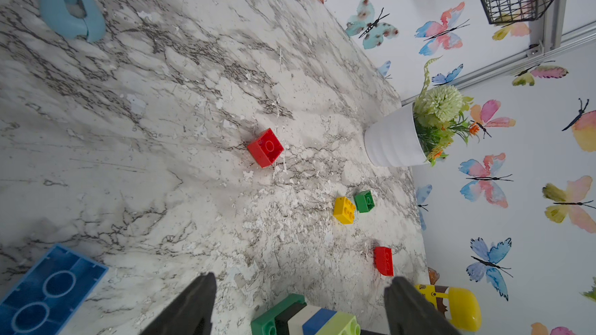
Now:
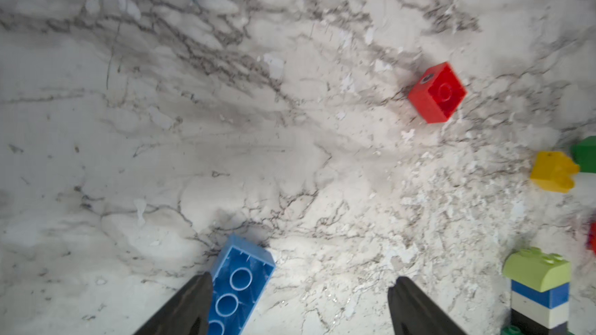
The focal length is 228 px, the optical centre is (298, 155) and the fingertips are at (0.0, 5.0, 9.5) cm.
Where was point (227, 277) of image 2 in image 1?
[39, 283]
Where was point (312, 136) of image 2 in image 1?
[165, 163]
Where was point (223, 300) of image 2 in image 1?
[26, 311]
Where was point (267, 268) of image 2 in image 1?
[97, 270]
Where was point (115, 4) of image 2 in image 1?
out of view
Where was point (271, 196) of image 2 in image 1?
[115, 210]
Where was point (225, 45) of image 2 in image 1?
[88, 78]
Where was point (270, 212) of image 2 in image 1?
[111, 226]
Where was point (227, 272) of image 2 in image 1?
[39, 278]
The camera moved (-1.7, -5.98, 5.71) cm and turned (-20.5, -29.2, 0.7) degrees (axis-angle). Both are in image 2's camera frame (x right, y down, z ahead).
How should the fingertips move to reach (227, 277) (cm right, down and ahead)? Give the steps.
Same point in image 1: (39, 283)
Lens distortion: small
Without the rotation = (39, 283) rotated by (20.5, 29.2, -0.7) degrees = (230, 170)
Disparity in y = 170 - 277 = -107 px
Pixels from centre = 170 - 155 = 15 px
Depth = (focal length × move down - pixels from centre × move ahead) / disparity = (228 × (-5.98) - 15 × 5.71) / (-107) = (-1363.44 - 85.65) / (-107) = -1449.09 / (-107) = 13.5 cm
Right of the camera ≈ -4.3 cm
Down from the camera ≈ 6.8 cm
From the fingertips = (right, down, depth) - fingertips = (-4.3, 6.8, 13.5) - (0.0, 5.0, 9.5) = (-4.3, 1.8, 4.0) cm
If I closed now, would that point be between the fingertips? no
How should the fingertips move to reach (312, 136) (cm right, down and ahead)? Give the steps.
Same point in image 1: (165, 163)
Lens distortion: small
Without the rotation = (165, 163) rotated by (20.5, 29.2, -0.7) degrees = (292, 83)
Disparity in y = 83 - 136 = -53 px
Pixels from centre = 83 - 155 = -72 px
Depth = (focal length × move down - pixels from centre × move ahead) / disparity = (228 × (-5.98) - (-72) × 5.71) / (-53) = (-1363.44 - (-411.12)) / (-53) = -952.32 / (-53) = 18.0 cm
Right of the camera = (x - centre x) × depth / focal length = (312 - 298) × 18.0 / 228 = 1.1 cm
Down from the camera = (y - centre y) × depth / focal length = (136 - 155) × 18.0 / 228 = -1.5 cm
From the fingertips = (right, down, depth) - fingertips = (1.1, -1.5, 18.0) - (0.0, 5.0, 9.5) = (1.1, -6.5, 8.5) cm
If I closed now, would that point be between the fingertips? no
